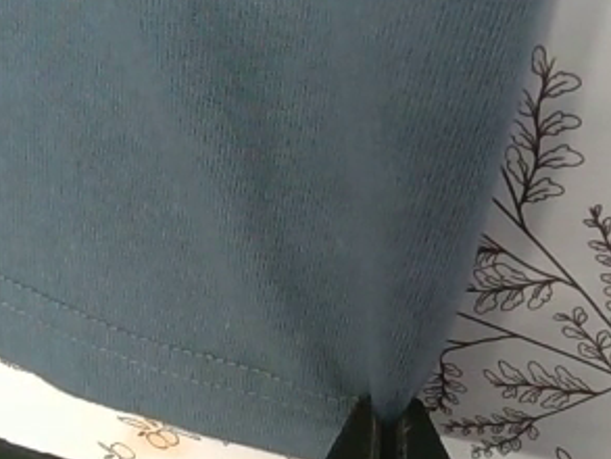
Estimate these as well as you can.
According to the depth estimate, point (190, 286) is 0.148 m from the camera.
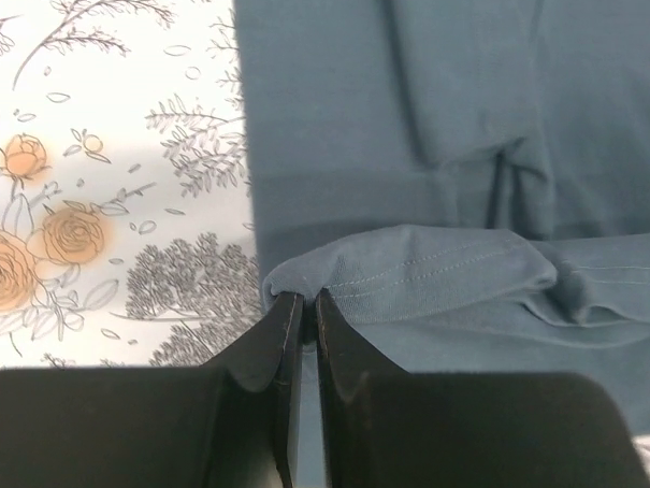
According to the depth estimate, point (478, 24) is 0.193 m from the camera.
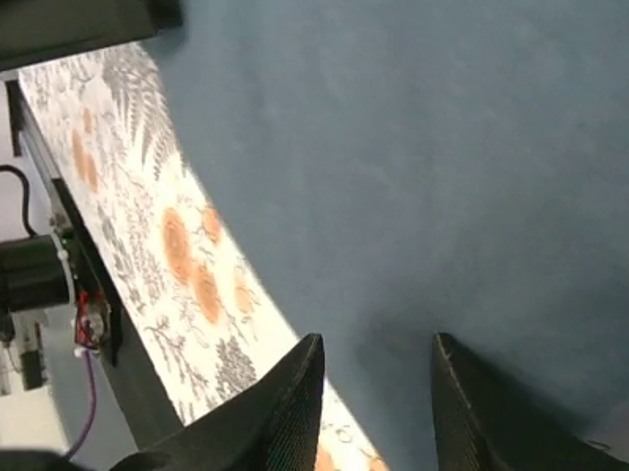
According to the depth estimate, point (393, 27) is 0.141 m from the camera.
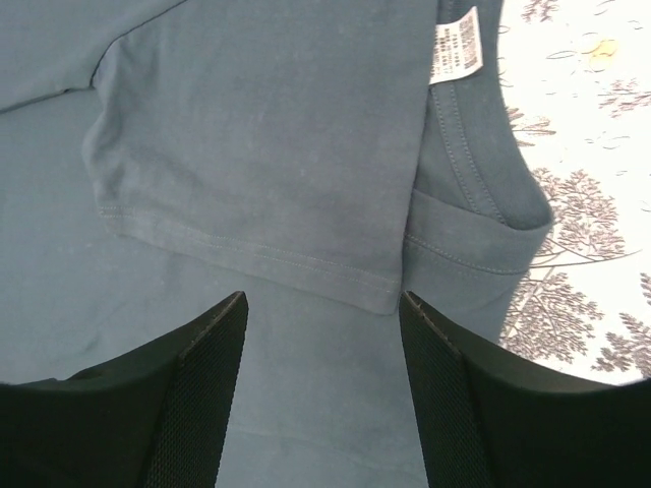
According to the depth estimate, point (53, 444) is 0.049 m from the camera.
